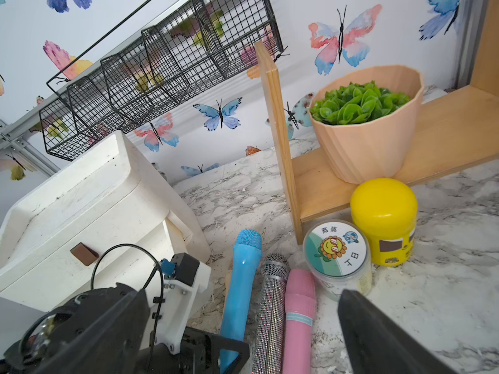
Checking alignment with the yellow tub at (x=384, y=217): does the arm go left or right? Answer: right
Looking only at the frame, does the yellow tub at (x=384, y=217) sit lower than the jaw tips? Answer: no
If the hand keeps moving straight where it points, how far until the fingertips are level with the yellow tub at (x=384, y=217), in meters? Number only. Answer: 0.152
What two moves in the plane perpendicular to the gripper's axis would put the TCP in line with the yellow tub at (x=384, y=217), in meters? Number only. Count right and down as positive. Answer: (0.179, 0.059)
